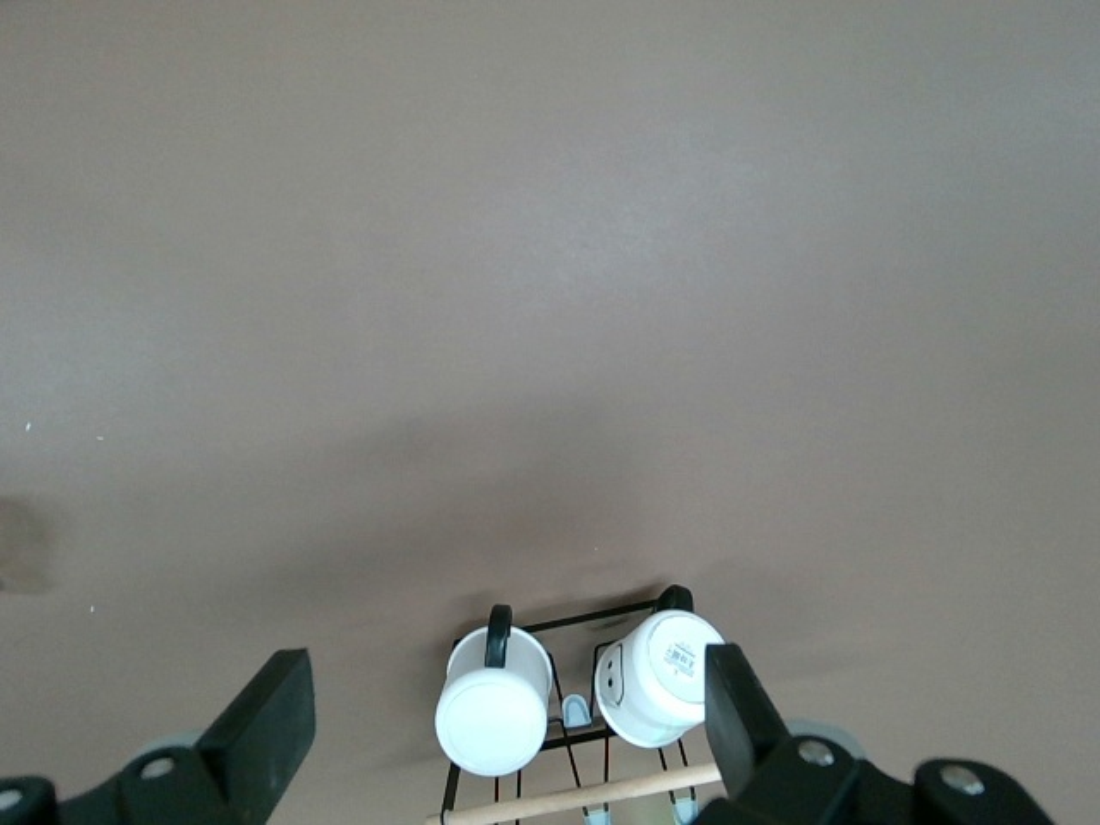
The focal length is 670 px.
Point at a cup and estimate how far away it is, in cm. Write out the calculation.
Pixel: (490, 712)
Opposite edges: (477, 774), (514, 629)
Apparent size = sqrt((514 - 477)^2 + (774 - 629)^2) = 150 px
Actual size ≈ 11.8 cm
Distance from the camera = focal length * actual size / apparent size = 670 * 11.8 / 150 = 52.7 cm
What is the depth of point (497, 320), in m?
0.606
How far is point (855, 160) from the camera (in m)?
0.588
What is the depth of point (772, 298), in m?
0.608
